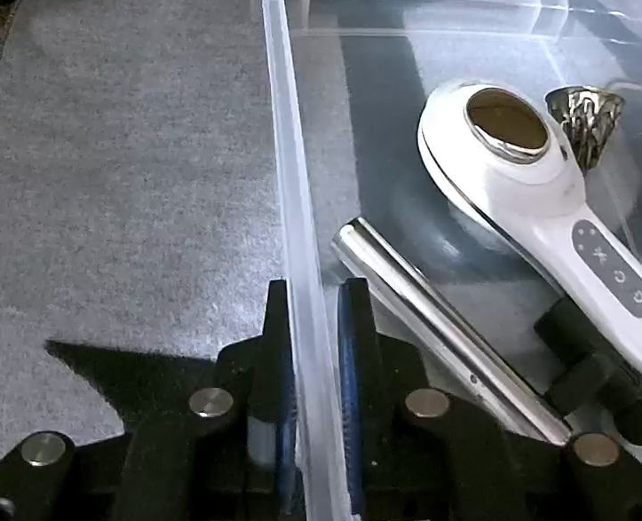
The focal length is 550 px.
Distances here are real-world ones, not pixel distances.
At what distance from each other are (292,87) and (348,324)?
54 mm

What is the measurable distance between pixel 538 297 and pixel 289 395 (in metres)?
0.127

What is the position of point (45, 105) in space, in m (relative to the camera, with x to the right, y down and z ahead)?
(-0.114, -0.060, 0.198)

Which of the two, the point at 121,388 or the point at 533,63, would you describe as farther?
the point at 533,63

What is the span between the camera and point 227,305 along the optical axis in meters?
0.174

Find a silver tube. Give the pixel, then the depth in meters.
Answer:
[437,312], 0.162 meters

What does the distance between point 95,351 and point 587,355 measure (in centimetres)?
15.4

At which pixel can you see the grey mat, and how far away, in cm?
(124, 154), 19.3 cm

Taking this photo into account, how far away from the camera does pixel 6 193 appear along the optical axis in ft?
0.596

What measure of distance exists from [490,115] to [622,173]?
85mm

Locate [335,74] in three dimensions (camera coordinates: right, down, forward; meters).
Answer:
(0.006, -0.077, 0.217)

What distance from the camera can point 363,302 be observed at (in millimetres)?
110

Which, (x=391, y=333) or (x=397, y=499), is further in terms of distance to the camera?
(x=391, y=333)

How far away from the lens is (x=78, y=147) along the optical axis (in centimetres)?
19.2

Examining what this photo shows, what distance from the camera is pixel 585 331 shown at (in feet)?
0.535

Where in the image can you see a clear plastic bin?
[285, 82]

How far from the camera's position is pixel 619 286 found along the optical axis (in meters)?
0.164

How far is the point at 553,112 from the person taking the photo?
202mm

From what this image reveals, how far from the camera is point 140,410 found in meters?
0.155
